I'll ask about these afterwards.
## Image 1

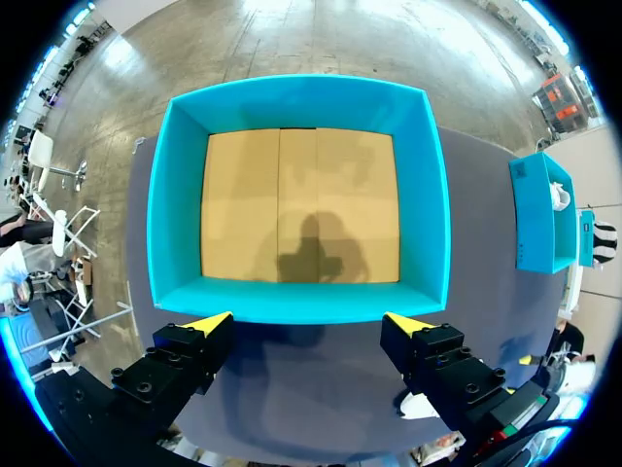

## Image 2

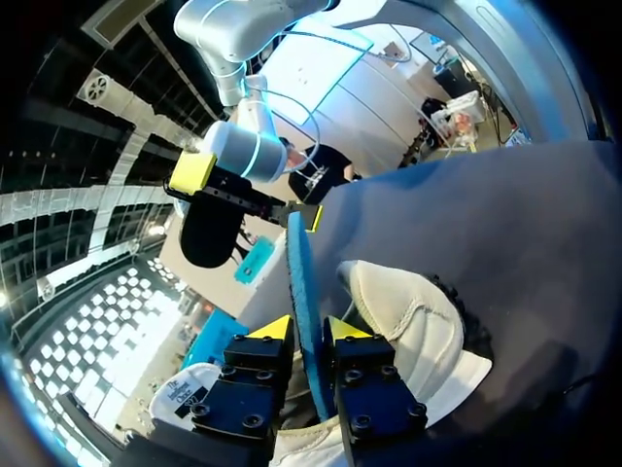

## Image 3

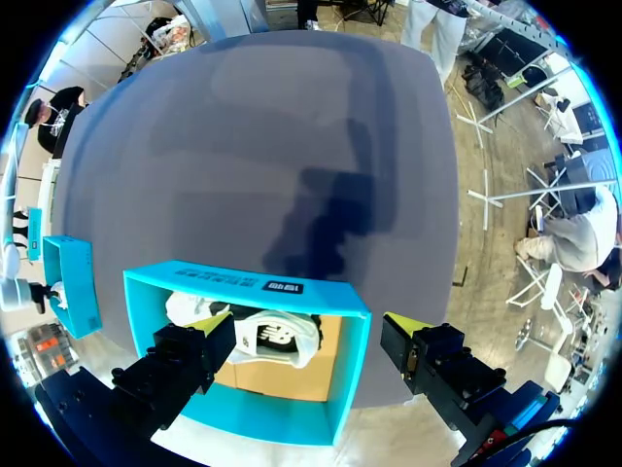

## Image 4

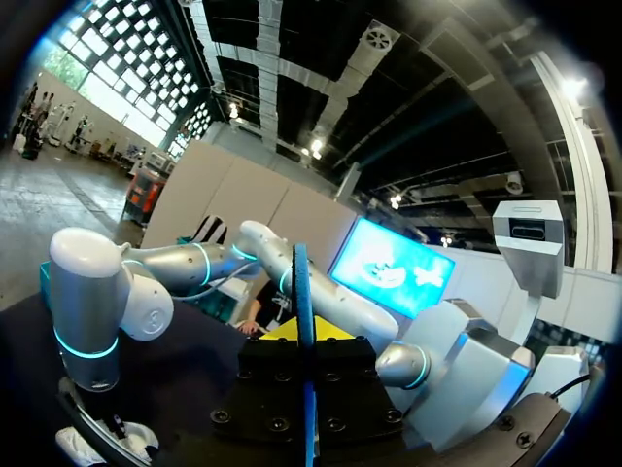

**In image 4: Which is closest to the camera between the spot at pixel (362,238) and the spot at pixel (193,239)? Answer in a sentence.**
That would be the spot at pixel (193,239).

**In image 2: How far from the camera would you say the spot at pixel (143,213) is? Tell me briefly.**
Estimated at 4.969 m.

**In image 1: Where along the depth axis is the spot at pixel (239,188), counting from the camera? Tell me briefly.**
Around 0.336 m.

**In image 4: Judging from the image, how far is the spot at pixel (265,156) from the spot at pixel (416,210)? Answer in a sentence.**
That's roughly 6.361 m.

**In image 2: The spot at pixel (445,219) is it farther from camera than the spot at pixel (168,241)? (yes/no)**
no

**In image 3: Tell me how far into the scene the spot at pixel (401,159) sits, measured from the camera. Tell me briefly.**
Close to 0.353 m.

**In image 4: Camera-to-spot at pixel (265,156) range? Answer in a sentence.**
The depth is 7.877 m.

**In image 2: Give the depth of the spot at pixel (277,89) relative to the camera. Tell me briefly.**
1.473 m, roughly.

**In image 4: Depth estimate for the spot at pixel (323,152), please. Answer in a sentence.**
Its depth is about 7.330 m.

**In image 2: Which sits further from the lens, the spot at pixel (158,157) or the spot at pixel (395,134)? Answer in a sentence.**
The spot at pixel (158,157) is further.

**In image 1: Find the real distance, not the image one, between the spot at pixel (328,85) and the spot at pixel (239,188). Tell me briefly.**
Close to 0.221 m.

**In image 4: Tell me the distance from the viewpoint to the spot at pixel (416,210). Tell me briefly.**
Around 7.010 m.

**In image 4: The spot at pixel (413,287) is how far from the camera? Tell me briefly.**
Around 1.638 m.

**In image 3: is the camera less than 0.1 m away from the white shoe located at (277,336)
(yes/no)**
no

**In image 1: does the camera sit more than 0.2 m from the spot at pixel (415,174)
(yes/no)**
yes

